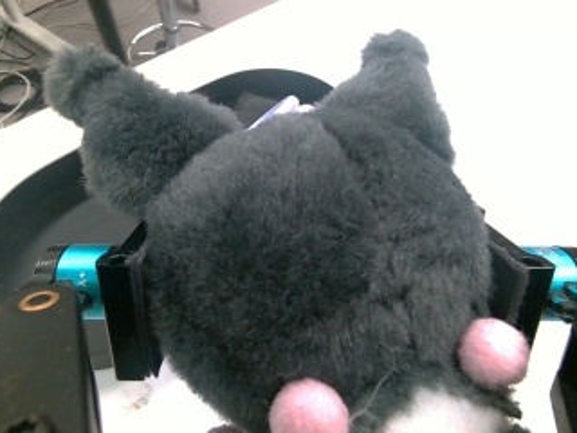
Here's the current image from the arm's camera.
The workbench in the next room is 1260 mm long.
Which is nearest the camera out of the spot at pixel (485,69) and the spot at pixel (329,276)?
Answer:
The spot at pixel (329,276)
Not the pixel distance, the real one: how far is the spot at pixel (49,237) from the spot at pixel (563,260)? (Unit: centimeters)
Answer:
29.6 cm
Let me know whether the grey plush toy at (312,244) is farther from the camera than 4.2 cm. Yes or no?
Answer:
Yes
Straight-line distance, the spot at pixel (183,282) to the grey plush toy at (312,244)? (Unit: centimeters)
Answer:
2.5 cm
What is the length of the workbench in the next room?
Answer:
The workbench in the next room is 1260 mm long.
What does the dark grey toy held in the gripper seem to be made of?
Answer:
It seems to be made of soft, fuzzy plush fabric.
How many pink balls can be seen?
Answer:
Two pink balls can be seen.
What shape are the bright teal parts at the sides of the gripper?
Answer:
Roughly cylindrical
